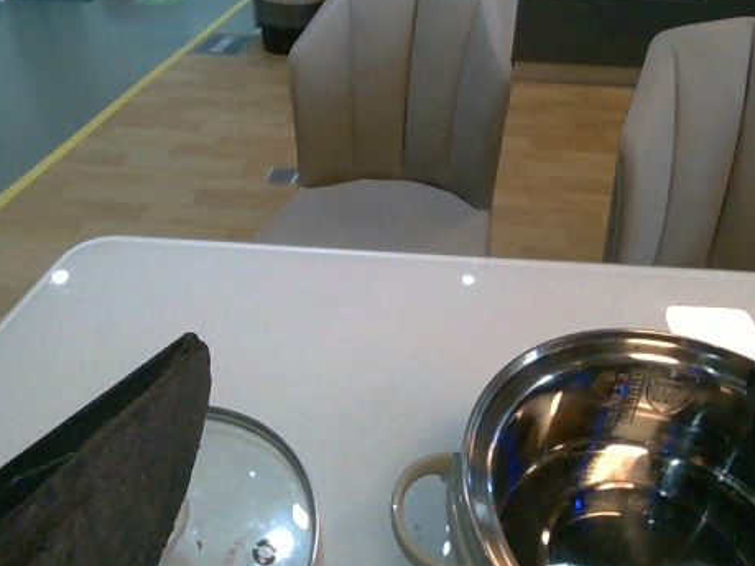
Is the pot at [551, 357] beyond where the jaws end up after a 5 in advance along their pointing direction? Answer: yes
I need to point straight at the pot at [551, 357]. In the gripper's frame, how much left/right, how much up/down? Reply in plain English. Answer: The sideways and vertical offset from the gripper's axis to the pot at [551, 357] is 7.8 cm right and 21.3 cm down.
